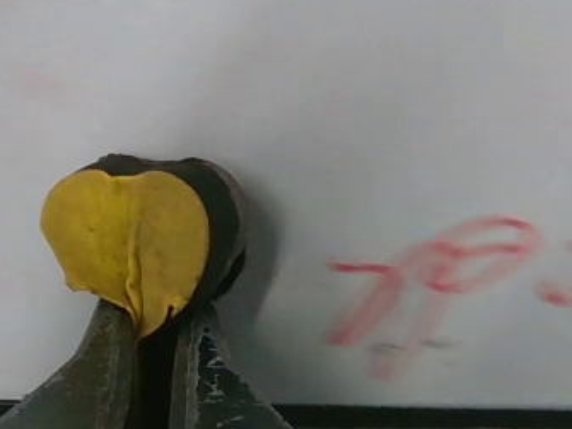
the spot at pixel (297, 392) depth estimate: 173 mm
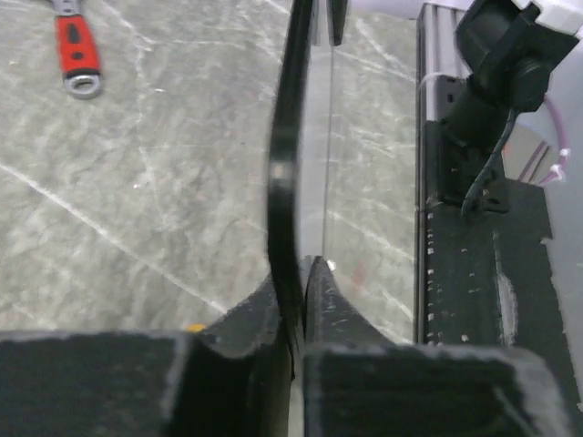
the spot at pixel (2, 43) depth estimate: 445 mm
